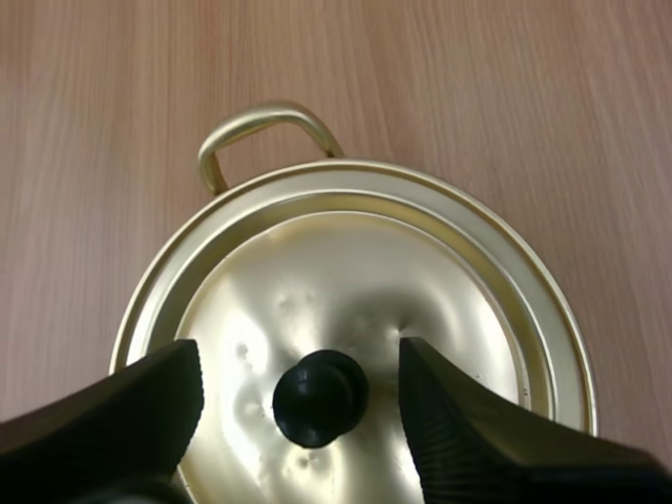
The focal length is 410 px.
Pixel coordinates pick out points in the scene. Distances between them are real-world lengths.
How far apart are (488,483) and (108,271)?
9.95 inches

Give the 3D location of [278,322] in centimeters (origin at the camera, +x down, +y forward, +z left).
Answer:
(2.5, 14.4, 2.3)

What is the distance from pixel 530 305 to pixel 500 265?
0.052ft

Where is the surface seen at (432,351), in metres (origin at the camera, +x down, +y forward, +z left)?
(0.026, 0.106, -0.023)

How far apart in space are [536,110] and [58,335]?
0.308 m

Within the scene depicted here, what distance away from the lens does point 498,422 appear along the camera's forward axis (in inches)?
2.71

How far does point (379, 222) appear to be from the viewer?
0.476ft

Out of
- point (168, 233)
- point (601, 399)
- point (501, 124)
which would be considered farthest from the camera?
point (168, 233)

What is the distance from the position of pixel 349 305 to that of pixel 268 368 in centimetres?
3.5

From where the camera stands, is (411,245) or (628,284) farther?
(628,284)

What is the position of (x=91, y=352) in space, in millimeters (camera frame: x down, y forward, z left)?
(61, 243, 151)

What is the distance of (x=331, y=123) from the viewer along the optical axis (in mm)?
239

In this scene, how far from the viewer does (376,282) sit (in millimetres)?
142

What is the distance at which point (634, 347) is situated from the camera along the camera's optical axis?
18.9 centimetres

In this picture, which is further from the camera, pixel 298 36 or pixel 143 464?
pixel 298 36

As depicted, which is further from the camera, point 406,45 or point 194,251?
point 406,45

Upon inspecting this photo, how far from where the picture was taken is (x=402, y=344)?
0.121 meters

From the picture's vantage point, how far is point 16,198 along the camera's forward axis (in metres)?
0.273

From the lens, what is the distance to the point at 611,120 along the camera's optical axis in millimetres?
210

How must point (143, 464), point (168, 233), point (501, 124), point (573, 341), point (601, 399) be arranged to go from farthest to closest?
point (168, 233) → point (501, 124) → point (601, 399) → point (573, 341) → point (143, 464)

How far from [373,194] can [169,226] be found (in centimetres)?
15.7

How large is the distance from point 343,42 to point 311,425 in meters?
0.221

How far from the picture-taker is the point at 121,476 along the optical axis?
0.082 metres
